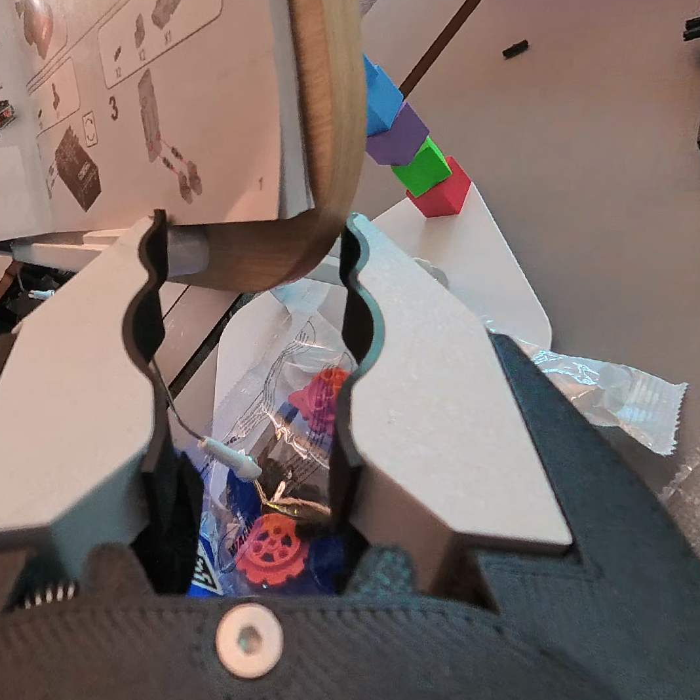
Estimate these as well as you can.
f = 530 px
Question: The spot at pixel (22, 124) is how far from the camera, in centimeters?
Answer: 22.2 centimeters

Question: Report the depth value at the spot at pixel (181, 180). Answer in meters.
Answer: 0.133 meters

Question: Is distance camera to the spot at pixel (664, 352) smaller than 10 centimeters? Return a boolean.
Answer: false

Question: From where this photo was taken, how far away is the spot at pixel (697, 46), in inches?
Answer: 11.4 inches

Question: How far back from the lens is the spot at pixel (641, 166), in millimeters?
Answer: 277 millimeters

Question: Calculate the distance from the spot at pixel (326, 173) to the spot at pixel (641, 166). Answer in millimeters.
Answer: 229 millimeters

